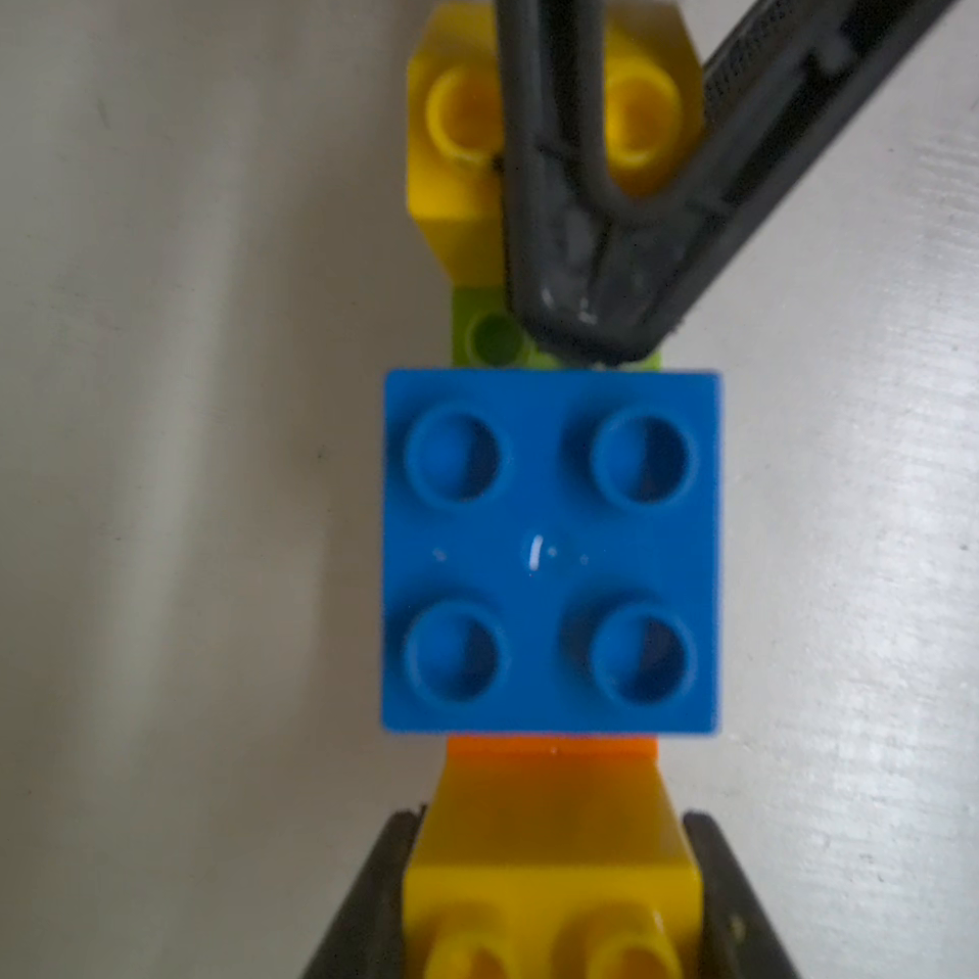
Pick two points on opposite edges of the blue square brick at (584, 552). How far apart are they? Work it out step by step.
Actual span ≈ 3.6 cm
Opposite edges: (383, 551), (717, 553)
Span in the image = √((717 − 383)² + (553 − 551)²) = 334 px
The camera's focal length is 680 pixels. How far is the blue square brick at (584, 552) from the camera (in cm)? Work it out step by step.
Distance from the camera = focal length × actual span ÷ span in the image = 680 × 3.6 ÷ 334 = 7.3 cm
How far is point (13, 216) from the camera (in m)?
0.160
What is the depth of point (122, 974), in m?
0.154
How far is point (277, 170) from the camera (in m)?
0.160
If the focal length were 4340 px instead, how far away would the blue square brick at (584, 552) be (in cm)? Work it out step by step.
Distance from the camera = focal length × actual span ÷ span in the image = 4340 × 3.6 ÷ 334 = 46.8 cm
